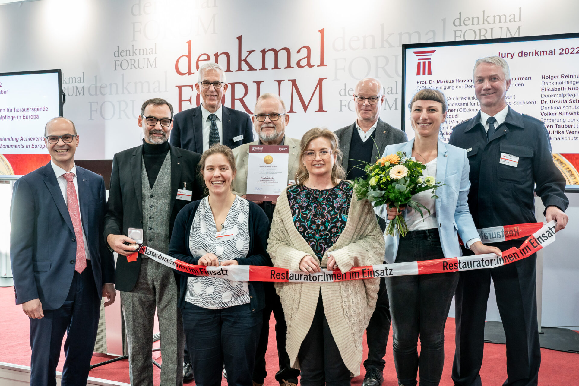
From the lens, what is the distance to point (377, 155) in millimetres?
3377

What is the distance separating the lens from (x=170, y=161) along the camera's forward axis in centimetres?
303

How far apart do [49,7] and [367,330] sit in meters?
6.96

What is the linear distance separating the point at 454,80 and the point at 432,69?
0.90 ft

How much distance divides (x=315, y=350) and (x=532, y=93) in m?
3.74

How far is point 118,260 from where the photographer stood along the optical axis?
116 inches

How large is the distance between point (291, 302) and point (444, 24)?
4.11 m

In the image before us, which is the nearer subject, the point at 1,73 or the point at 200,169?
the point at 200,169

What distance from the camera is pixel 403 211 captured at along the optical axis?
270 centimetres

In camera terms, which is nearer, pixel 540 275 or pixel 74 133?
pixel 74 133

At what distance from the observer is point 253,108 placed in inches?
237

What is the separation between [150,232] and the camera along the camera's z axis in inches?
116

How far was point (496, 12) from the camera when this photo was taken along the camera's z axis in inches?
197

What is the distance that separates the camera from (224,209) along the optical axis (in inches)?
106

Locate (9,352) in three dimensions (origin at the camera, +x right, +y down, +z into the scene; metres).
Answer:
(-2.73, 1.55, 4.32)

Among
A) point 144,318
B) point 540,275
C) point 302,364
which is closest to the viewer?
point 302,364

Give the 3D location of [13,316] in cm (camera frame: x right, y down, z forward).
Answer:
(-338, 152, 544)

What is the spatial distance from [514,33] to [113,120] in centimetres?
554

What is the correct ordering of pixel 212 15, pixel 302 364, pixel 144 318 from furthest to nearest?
1. pixel 212 15
2. pixel 144 318
3. pixel 302 364

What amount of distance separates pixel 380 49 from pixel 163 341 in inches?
165

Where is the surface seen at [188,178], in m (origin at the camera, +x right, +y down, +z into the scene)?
(-0.69, -0.10, 3.02)

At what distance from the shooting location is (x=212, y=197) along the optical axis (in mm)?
2719

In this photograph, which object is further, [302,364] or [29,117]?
[29,117]
